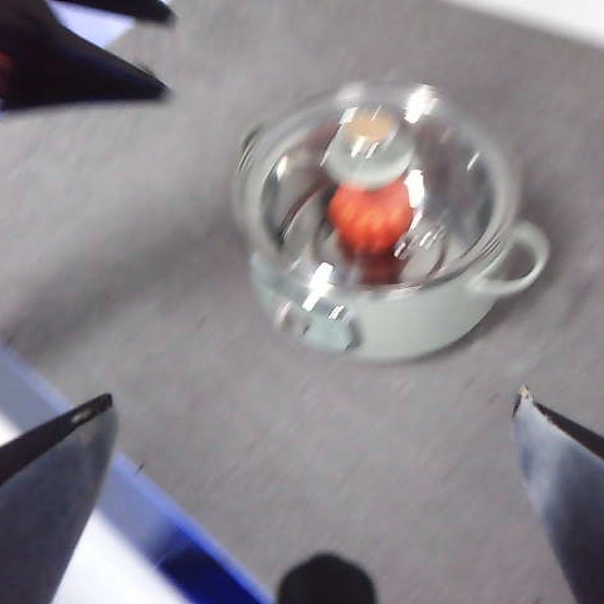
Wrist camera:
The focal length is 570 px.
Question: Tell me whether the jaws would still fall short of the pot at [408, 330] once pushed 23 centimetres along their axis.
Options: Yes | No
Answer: Yes

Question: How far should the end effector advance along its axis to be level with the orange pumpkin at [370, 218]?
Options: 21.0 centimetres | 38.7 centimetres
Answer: 38.7 centimetres

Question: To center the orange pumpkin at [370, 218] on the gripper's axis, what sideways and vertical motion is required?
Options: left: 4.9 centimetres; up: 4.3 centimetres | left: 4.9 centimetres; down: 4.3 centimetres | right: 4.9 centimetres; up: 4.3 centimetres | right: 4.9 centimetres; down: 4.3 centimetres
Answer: right: 4.9 centimetres; down: 4.3 centimetres

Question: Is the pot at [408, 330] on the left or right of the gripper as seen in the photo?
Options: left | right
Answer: right

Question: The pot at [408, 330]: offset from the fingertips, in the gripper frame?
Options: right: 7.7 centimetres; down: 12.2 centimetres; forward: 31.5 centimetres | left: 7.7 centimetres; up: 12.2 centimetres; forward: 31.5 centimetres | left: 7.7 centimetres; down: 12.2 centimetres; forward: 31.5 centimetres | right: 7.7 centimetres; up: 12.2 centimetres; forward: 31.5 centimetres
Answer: right: 7.7 centimetres; down: 12.2 centimetres; forward: 31.5 centimetres

